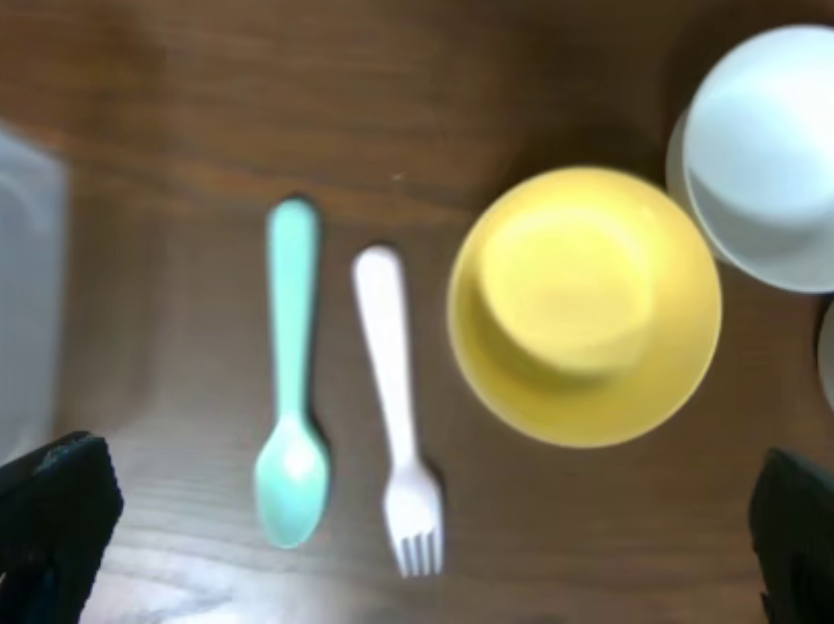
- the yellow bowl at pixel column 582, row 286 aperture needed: 12.0 cm.
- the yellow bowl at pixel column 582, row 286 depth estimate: 33.1 cm.
